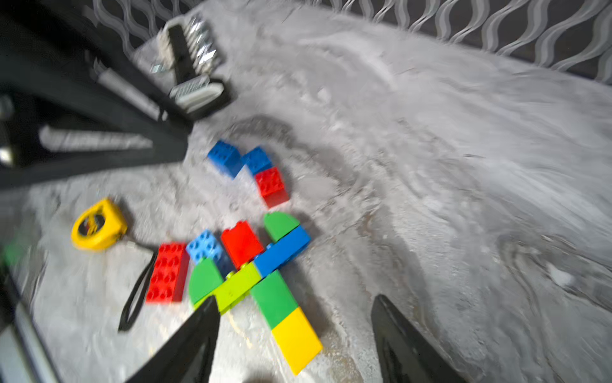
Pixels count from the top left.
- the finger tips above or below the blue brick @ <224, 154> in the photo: below
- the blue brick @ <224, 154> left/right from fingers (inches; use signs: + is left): +4.0
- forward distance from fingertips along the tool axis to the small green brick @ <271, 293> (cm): 8.3
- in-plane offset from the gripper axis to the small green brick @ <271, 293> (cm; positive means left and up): +2.6, -9.2
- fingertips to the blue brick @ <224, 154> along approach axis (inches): 8.5
